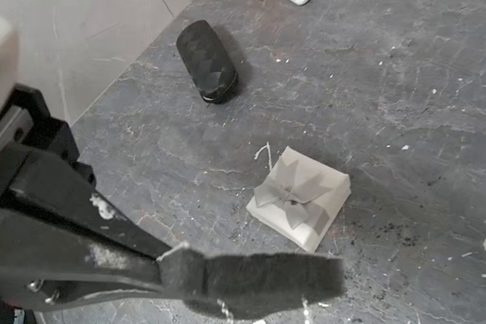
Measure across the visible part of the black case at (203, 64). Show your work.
Real span ≈ 6.3 cm
Opposite edges: (188, 72), (227, 52)
Apparent span = √((227 − 188)² + (72 − 52)²) = 44 px
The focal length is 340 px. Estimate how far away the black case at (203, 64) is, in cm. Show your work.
Depth = focal length × real span ÷ apparent span = 340 × 6.3 ÷ 44 = 48.7 cm
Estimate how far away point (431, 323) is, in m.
0.287
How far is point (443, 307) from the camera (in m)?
0.290
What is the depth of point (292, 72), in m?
0.476
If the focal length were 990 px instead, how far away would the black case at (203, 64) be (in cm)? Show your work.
Depth = focal length × real span ÷ apparent span = 990 × 6.3 ÷ 44 = 141.8 cm
